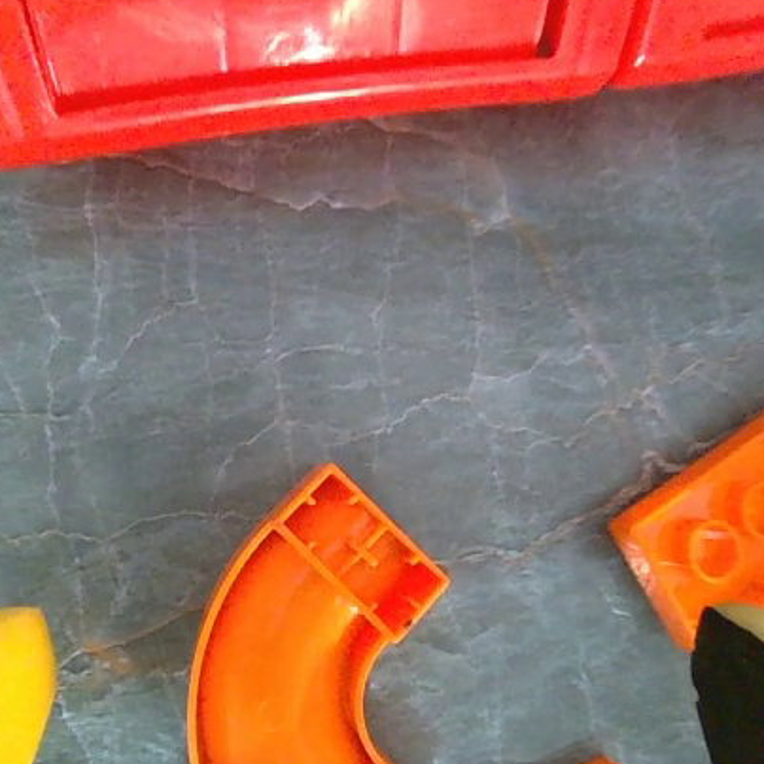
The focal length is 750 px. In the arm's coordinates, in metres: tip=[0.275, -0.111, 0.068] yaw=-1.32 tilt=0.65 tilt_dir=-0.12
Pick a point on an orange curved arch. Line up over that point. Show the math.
Orange curved arch: pixel (329, 585)
Going straight down, the gripper lands at: (305, 596)
Error right in the picture ≈ 0.005 m
Error up in the picture ≈ 0.002 m
Picture right, in the arm's axes = (cos(yaw), sin(yaw)) = (cos(-1.32), sin(-1.32)) = (0.248, -0.969)
Picture up, in the arm's axes = (-sin(yaw), cos(yaw)) = (0.969, 0.248)
Move = error right × picture right + error up × picture up = 0.005 × (0.248, -0.969) + 0.002 × (0.969, 0.248) = (0.003, -0.004) m
New position = tip + move = (0.275, -0.111) + (0.003, -0.004) = (0.278, -0.115) m
Distance to move = √(0.003² + (-0.004)²) = 0.005 m
Lined up before the move (within 0.02 m)? 0.005 < 0.02, so yes
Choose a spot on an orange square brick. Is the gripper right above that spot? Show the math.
Orange square brick: pixel (740, 528)
Going straight down, the gripper lands at: (305, 596)
Error right in the picture ≈ 0.096 m
Error up in the picture ≈ 0.009 m
Picture right, in the arm's axes = (cos(yaw), sin(yaw)) = (cos(-1.32), sin(-1.32)) = (0.248, -0.969)
Picture up, in the arm's axes = (-sin(yaw), cos(yaw)) = (0.969, 0.248)
Move = error right × picture right + error up × picture up = 0.096 × (0.248, -0.969) + 0.009 × (0.969, 0.248) = (0.033, -0.091) m
New position = tip + move = (0.275, -0.111) + (0.033, -0.091) = (0.308, -0.202) m
Distance to move = √(0.033² + (-0.091)²) = 0.097 m
Lined up (within 0.02 m)? 0.097 ≥ 0.02, so no
